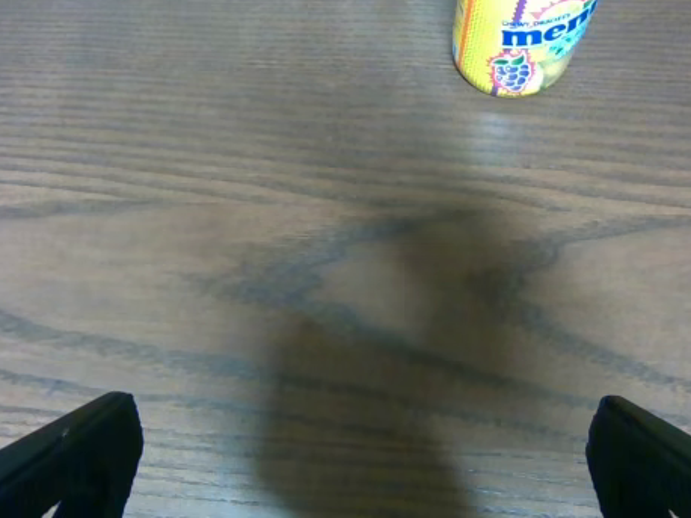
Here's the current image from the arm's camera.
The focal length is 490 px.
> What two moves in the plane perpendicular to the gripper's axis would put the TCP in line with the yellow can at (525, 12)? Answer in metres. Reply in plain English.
The sideways and vertical offset from the gripper's axis to the yellow can at (525, 12) is 0.064 metres right and 0.070 metres up.
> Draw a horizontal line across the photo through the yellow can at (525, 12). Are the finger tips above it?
No.
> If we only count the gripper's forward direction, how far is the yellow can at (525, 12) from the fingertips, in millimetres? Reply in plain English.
The forward offset of the yellow can at (525, 12) from the gripper's fingertips along the tool axis is 136 millimetres.
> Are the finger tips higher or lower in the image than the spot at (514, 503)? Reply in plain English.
The finger tips are higher in the image.
